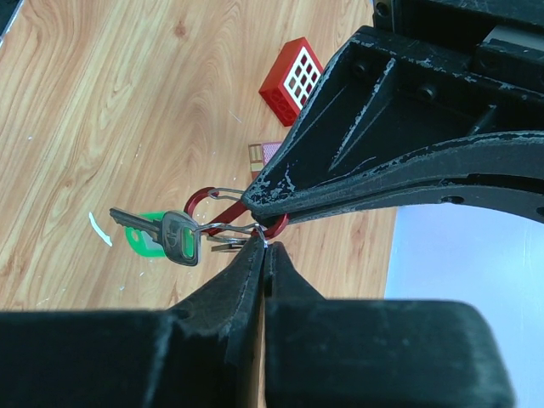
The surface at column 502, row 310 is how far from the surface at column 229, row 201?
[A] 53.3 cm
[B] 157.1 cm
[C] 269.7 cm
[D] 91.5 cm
A
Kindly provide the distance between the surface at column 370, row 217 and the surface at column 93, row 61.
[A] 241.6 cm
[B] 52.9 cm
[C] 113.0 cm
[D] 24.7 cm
B
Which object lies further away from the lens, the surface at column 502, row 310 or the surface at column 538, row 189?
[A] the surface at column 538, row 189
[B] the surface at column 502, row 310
B
